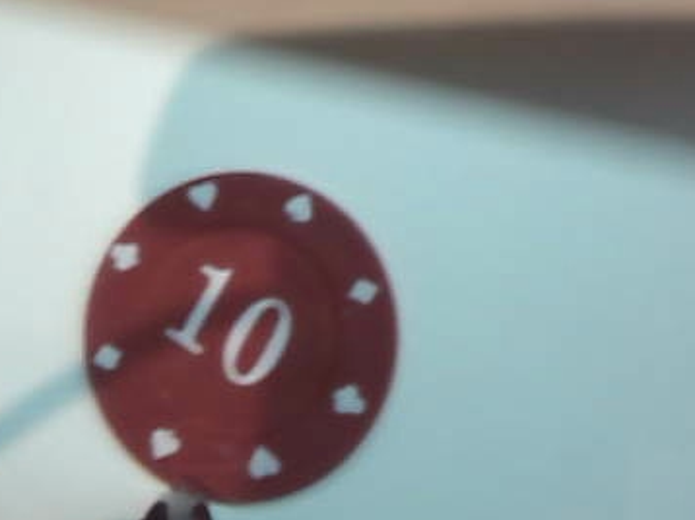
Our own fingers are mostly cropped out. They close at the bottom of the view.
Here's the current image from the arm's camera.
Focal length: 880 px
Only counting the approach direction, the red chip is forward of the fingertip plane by 18 millimetres.
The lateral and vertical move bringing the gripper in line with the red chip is 6 millimetres right and 10 millimetres up.
